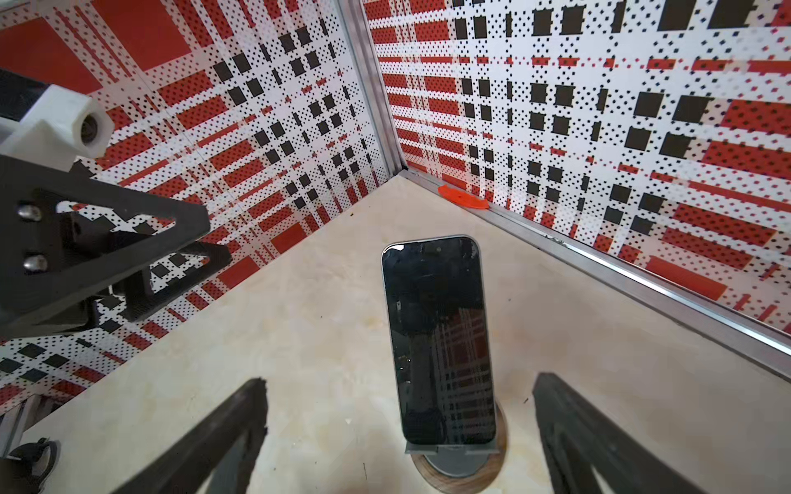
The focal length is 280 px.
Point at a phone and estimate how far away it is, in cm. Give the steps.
Location: (429, 270)
Edge pixels: (429, 239), (449, 444)
Span in the image = sqrt((449 - 429)^2 + (444 - 239)^2) = 206 px
True span ≈ 14.6 cm
Distance = focal length * true span / span in the image = 280 * 14.6 / 206 = 19.8 cm
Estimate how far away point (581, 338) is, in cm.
29.6
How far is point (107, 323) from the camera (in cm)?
46.7
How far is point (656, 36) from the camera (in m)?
0.231
